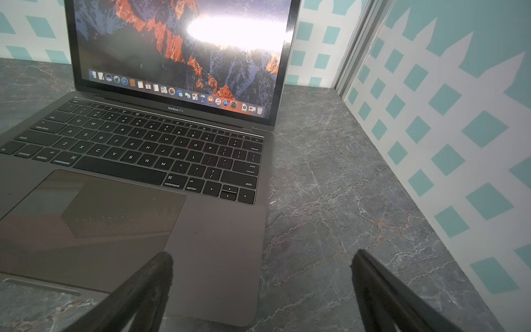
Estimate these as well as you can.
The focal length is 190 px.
The distance from the fingertips to the laptop is 7.4 in.
